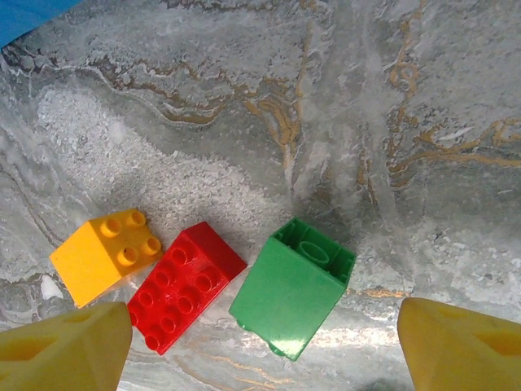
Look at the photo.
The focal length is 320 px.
Relative to the green brick at (294, 293), which way is the red brick at (183, 285) in the photo: right or left?
left
Can you tell if the orange-yellow brick at (105, 257) is to the left of your hand? True or false?
True.
